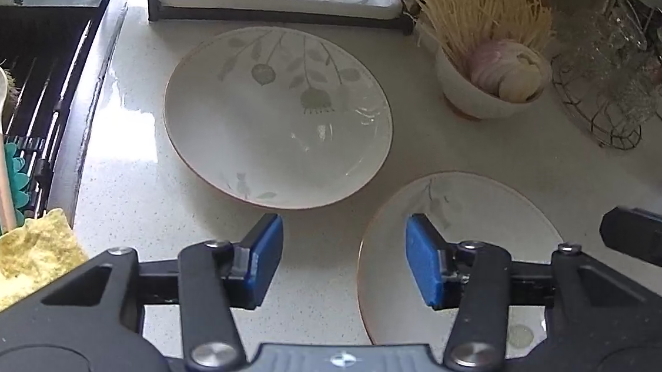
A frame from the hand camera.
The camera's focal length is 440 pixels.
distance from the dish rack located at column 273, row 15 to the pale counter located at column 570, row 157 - 14.5 inches
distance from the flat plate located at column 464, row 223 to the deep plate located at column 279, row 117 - 7.1 inches
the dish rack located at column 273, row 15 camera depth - 17.8 inches
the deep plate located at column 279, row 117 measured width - 7.2 inches
